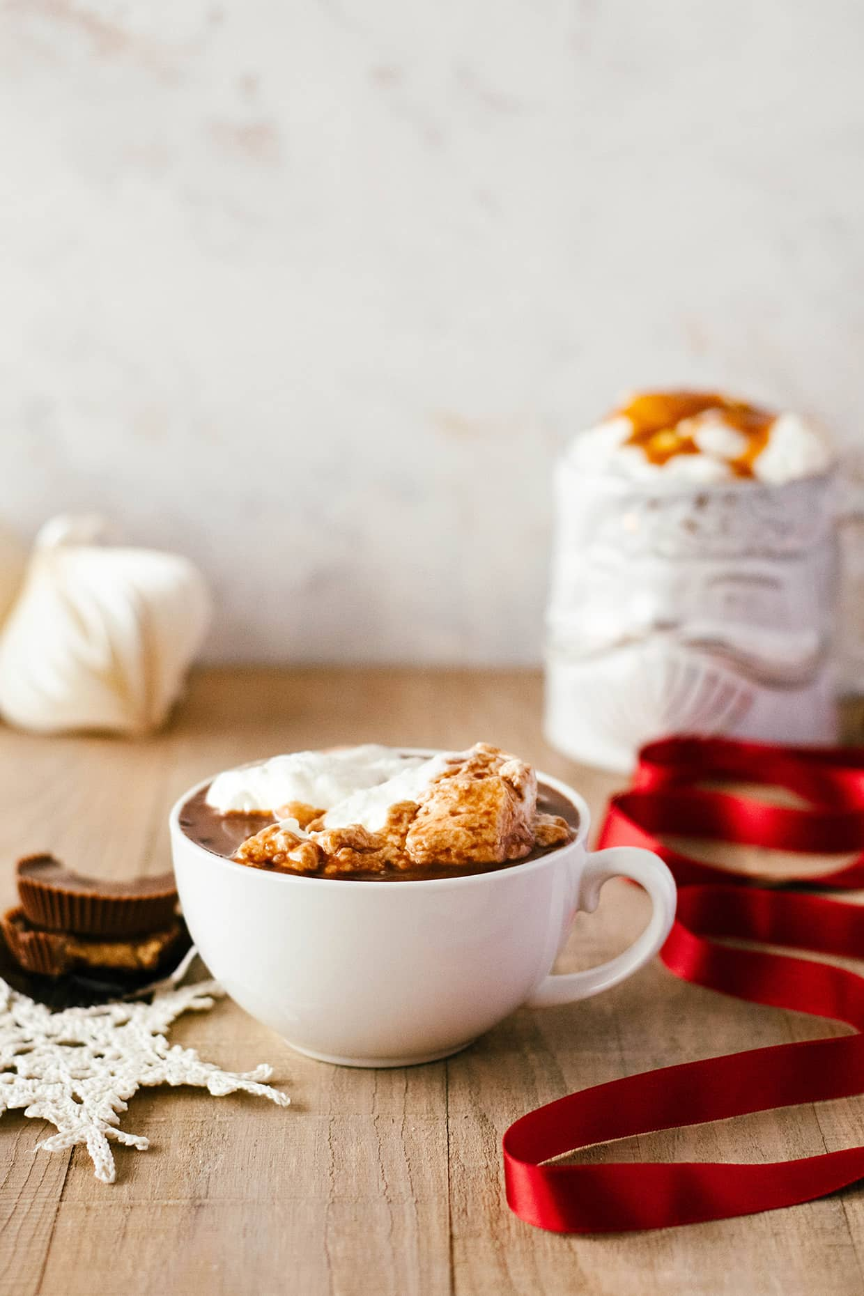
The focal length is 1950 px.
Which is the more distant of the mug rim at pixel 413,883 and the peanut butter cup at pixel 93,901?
peanut butter cup

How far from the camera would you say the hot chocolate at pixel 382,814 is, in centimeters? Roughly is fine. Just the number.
51

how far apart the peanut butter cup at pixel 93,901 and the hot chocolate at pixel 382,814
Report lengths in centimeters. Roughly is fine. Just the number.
11

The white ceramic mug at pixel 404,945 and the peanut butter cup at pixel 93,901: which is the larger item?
white ceramic mug

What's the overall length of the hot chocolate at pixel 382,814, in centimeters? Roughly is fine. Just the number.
10

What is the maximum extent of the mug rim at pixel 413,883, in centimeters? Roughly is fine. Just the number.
11

